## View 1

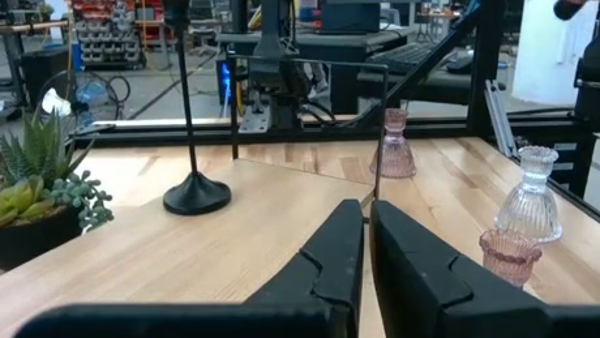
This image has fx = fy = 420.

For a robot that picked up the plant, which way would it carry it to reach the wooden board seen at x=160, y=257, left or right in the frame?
right

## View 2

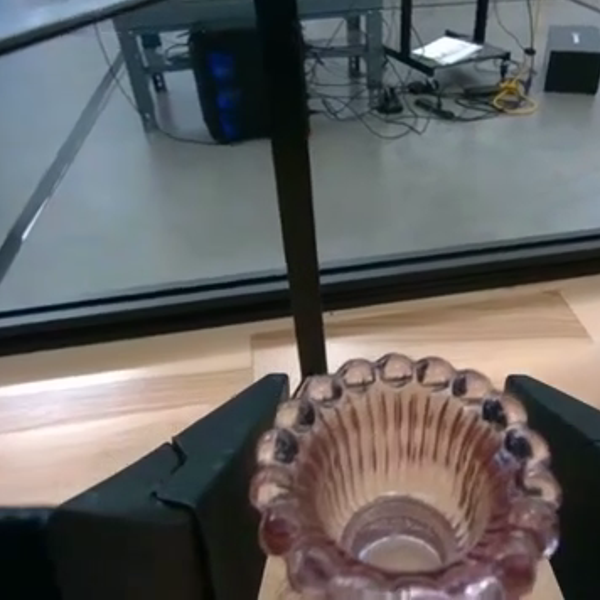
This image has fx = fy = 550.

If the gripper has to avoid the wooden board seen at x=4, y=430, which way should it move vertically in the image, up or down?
up

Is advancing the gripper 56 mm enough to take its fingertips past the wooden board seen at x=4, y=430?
no

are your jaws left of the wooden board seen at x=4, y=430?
no

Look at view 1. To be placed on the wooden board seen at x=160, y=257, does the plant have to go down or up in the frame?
down

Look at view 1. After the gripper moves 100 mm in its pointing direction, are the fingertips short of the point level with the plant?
yes

